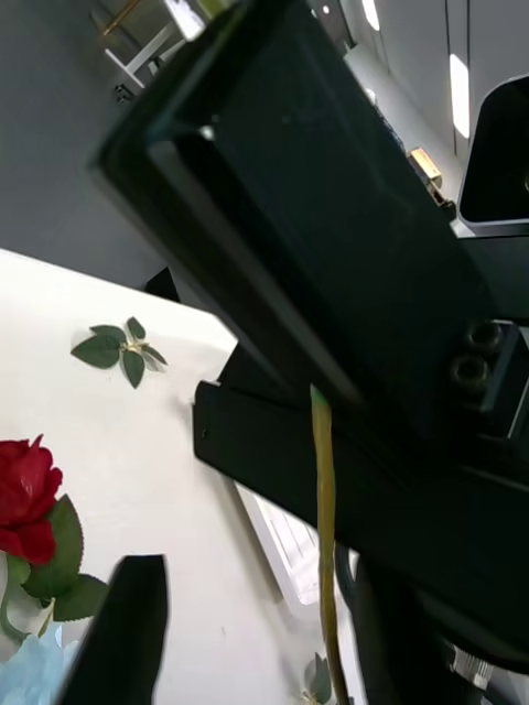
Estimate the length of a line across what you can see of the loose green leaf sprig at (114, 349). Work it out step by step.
Physical size ≈ 9.3 cm
Endpoints: (96, 326), (140, 382)
Size in pixels = sqrt((140 - 96)^2 + (382 - 326)^2) = 71 px
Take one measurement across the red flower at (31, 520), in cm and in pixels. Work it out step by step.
Physical size ≈ 8.1 cm
Endpoints: (31, 443), (31, 563)
Size in pixels = 563 - 443 = 120 px
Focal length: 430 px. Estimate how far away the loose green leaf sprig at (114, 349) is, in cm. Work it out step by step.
Depth = focal length * physical size / size in pixels = 430 * 9.3 / 71 = 56.3 cm
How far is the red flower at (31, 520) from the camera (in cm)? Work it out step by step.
Depth = focal length * physical size / size in pixels = 430 * 8.1 / 120 = 29.0 cm
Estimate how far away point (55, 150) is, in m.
2.428
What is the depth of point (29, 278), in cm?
50.8
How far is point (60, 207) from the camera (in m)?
2.156
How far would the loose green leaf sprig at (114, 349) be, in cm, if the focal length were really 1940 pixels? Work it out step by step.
Depth = focal length * physical size / size in pixels = 1940 * 9.3 / 71 = 254.1 cm
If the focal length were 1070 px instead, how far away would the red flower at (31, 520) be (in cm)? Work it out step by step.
Depth = focal length * physical size / size in pixels = 1070 * 8.1 / 120 = 72.2 cm
